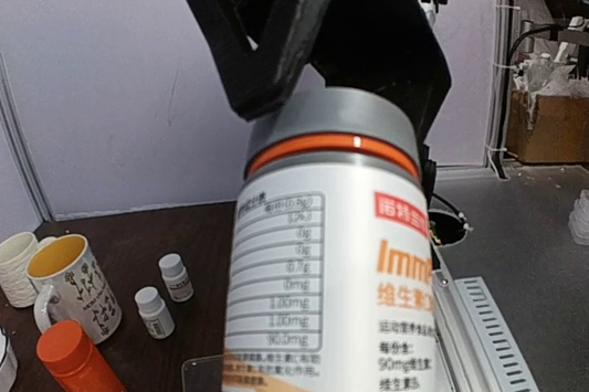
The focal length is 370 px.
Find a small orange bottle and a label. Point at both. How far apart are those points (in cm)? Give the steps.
Small orange bottle: at (67, 352), depth ≈ 25.4 cm
Label: at (328, 388), depth ≈ 6.2 cm
Offset in the image plane ≈ 23.3 cm
Depth offset = 25.4 − 6.2 = 19.2 cm
Straight-line distance = √(offset in the image plane² + depth offset²) = √(23.3² + 19.2²) = 30.2 cm
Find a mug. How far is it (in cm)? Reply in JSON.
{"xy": [65, 274], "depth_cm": 33.4}
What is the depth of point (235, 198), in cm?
73.6
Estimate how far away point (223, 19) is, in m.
0.097
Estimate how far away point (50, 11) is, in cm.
50.8
